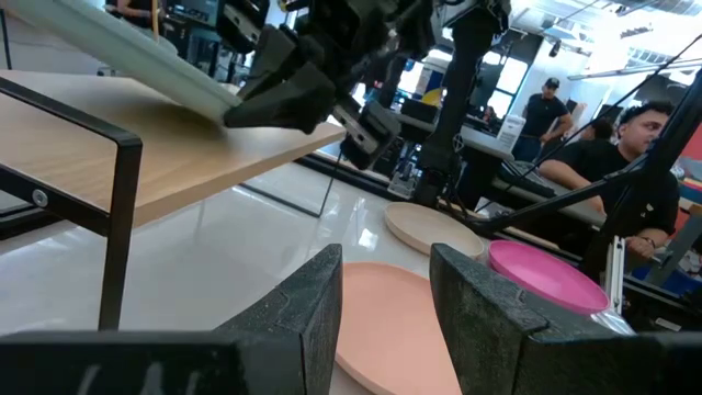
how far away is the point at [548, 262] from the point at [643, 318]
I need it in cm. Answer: About 27.1 cm.
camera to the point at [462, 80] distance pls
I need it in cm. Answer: Looks like 63.5 cm.
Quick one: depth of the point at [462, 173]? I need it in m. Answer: It's 1.071 m away.
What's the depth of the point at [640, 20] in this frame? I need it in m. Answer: 3.810 m from the camera.
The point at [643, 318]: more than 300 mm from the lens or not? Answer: yes
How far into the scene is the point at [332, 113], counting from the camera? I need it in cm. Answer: 29.6 cm from the camera.
